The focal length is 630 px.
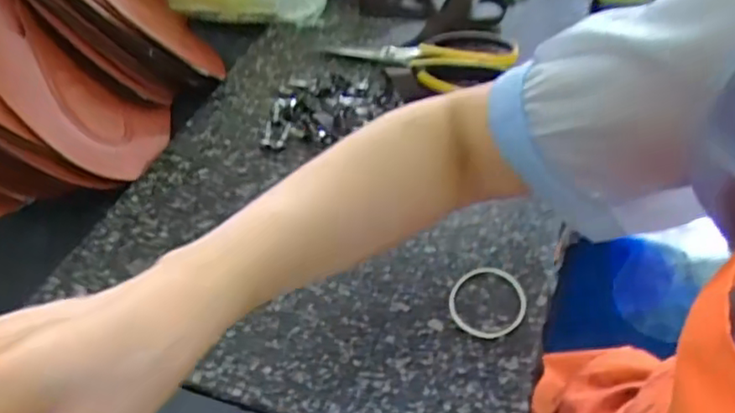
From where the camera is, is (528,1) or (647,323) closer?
(528,1)

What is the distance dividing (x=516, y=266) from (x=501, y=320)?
53 mm

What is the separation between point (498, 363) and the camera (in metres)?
0.42

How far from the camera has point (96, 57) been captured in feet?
1.84

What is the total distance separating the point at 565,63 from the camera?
1.063 ft

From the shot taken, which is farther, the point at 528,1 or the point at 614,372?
the point at 528,1

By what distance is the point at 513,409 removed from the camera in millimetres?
394

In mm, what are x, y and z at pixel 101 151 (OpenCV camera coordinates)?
(-225, -47, 538)

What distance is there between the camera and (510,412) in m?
0.39

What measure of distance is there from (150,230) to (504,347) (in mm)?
282

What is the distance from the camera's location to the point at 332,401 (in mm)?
395

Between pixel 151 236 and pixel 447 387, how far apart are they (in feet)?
0.83

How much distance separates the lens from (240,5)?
2.459ft

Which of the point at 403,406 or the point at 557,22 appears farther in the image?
the point at 557,22

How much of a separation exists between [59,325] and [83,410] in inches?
1.28

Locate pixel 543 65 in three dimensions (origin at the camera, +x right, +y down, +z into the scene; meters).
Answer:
(0.092, -0.074, 0.332)

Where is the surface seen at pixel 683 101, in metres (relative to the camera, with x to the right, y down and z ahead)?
(0.134, -0.045, 0.269)

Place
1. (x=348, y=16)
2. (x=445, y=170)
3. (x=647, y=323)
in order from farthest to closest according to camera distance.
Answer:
1. (x=647, y=323)
2. (x=348, y=16)
3. (x=445, y=170)

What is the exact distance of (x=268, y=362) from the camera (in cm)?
41.2

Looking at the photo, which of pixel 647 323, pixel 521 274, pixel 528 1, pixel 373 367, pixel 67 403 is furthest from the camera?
pixel 647 323

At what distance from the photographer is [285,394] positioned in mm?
397

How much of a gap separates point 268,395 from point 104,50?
13.95 inches

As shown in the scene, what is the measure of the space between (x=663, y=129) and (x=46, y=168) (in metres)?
0.45
